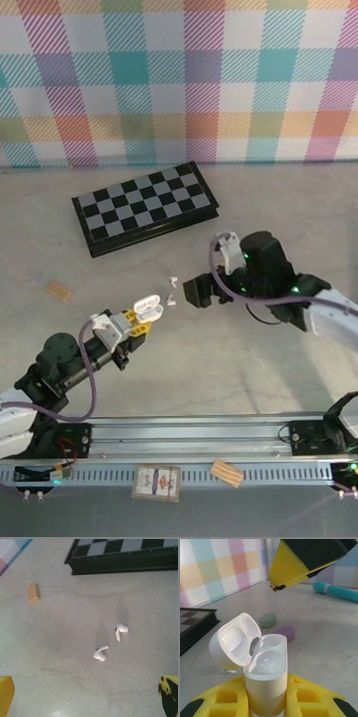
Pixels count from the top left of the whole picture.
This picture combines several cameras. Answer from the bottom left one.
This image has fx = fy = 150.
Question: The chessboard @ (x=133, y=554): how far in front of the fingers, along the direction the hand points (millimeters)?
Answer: The approach-axis offset between the TCP and the chessboard @ (x=133, y=554) is 255 mm.

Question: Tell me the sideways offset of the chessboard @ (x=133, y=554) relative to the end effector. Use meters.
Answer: I need to move sideways to line up with the chessboard @ (x=133, y=554), and the move is 0.097 m to the right.

